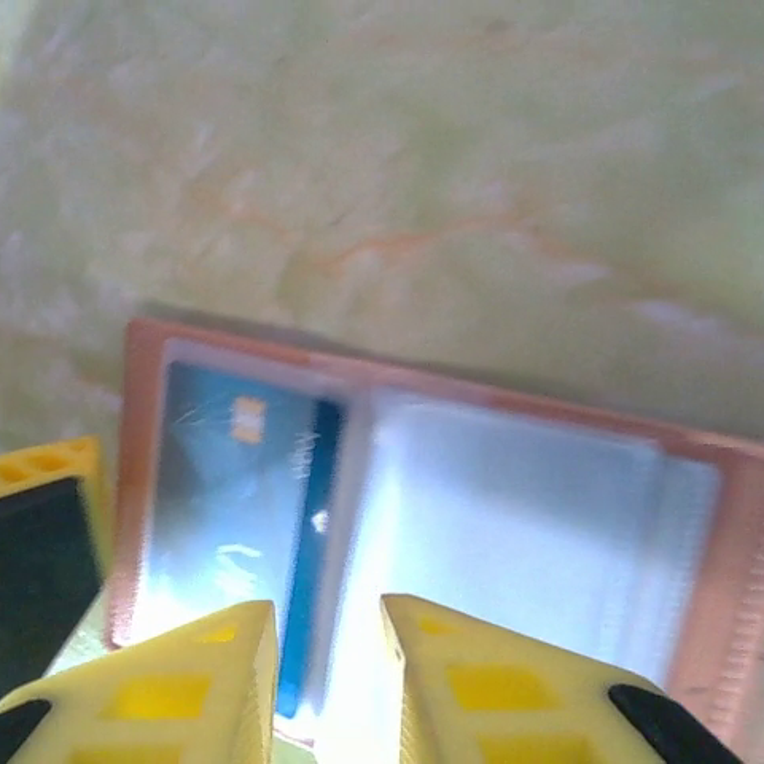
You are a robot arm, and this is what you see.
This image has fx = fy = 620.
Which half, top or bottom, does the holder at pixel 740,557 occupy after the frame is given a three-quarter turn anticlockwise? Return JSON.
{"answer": "bottom"}
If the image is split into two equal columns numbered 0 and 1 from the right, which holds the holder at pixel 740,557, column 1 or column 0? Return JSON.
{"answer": "column 0"}
